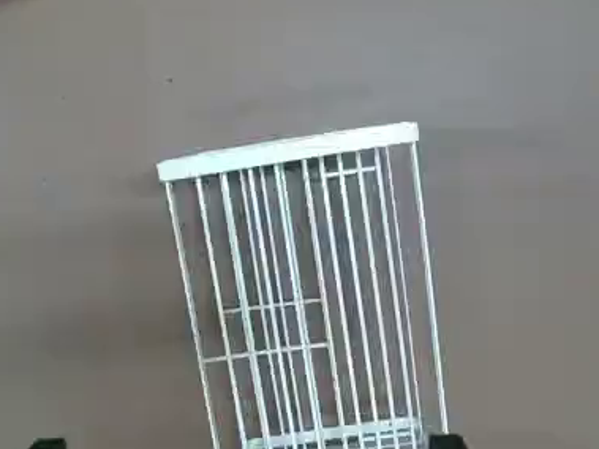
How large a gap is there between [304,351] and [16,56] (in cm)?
39.4

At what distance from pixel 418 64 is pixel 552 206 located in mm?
189

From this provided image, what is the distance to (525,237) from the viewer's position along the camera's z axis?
1.963 ft

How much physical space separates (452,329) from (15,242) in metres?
0.44

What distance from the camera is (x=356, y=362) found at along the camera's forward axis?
2.018ft

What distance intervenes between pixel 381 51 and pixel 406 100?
51 millimetres

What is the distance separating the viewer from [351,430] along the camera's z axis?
621mm

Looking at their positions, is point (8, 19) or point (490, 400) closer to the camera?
point (8, 19)

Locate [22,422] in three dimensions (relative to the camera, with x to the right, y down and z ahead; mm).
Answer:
(-284, 204, 619)

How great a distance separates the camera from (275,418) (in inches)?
24.40

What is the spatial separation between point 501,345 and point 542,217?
133 mm

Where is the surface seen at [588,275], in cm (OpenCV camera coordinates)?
(28.4, 5.1, 60.4)

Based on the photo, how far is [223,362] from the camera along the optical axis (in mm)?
614

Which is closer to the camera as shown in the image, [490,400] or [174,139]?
[174,139]

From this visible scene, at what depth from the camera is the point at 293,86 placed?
1.890 ft

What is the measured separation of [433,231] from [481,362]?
14.3 cm

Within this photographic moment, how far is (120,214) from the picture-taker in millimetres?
591

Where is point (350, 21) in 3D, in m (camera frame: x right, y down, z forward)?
(0.047, -0.188, 0.568)

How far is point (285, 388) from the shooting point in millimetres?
599

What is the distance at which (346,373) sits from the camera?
61.6 centimetres
